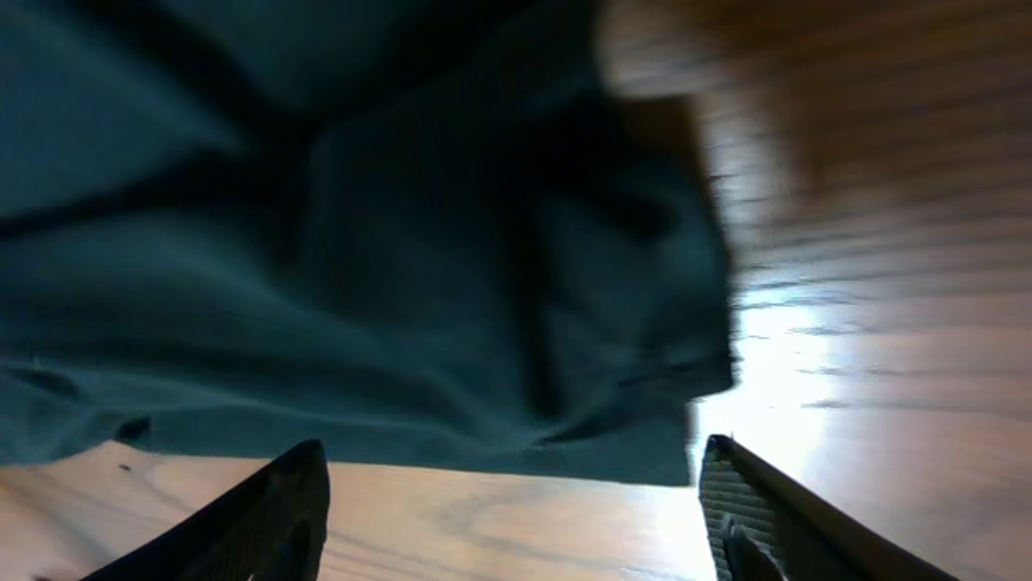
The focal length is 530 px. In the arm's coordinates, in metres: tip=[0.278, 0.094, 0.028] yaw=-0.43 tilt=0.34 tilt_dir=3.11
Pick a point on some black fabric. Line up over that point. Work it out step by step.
Black fabric: at (352, 242)
Spot straight below the gripper: (558, 359)
Error right in the image ≈ -0.052 m
Error up in the image ≈ 0.022 m
Image right, in the arm's axes = (cos(yaw), sin(yaw)) = (cos(-0.43), sin(-0.43)) = (0.909, -0.417)
Image up, in the arm's axes = (-sin(yaw), cos(yaw)) = (0.417, 0.909)
Move = error right × image right + error up × image up = -0.052 × (0.909, -0.417) + 0.022 × (0.417, 0.909) = (-0.038, 0.042) m
New position = tip + move = (0.278, 0.094) + (-0.038, 0.042) = (0.240, 0.136) m
Length of the move = √((-0.038)² + 0.042²) = 0.057 m
Lined up already (within 0.02 m)? 0.057 ≥ 0.02, so no
